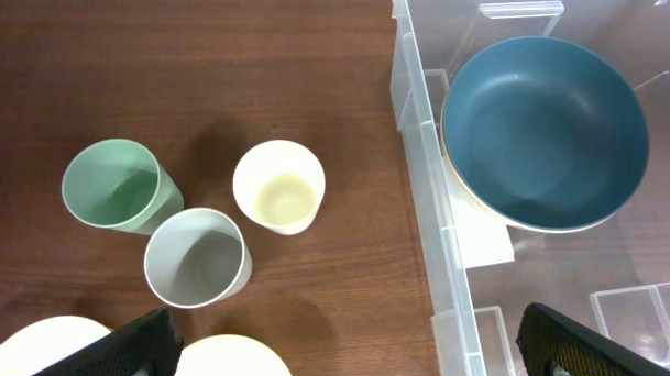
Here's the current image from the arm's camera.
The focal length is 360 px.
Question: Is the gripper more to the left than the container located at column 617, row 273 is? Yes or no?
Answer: Yes.

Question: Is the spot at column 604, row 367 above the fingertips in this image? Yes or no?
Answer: No.

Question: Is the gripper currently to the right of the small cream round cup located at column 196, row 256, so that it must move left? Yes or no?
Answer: Yes.

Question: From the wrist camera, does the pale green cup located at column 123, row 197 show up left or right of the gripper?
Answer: The pale green cup located at column 123, row 197? left.

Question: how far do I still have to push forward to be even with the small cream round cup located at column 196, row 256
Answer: 21.4 cm.

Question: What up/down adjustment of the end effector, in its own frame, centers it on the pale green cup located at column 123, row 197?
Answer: The up/down offset of the pale green cup located at column 123, row 197 from the tool axis, in the gripper frame, is 8.1 cm down.

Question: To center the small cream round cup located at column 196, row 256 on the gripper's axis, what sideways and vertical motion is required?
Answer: Shift 15.2 cm to the left and 13.0 cm down.

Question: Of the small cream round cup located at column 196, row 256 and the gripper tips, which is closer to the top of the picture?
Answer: The small cream round cup located at column 196, row 256 is closer to the top edge than the gripper tips.

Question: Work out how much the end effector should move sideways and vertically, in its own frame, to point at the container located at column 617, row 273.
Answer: To line the gripper up with the container located at column 617, row 273 in its own frame, it should move 28.5 cm to the right and 16.8 cm down.

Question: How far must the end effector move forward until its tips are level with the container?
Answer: 23.7 cm more.

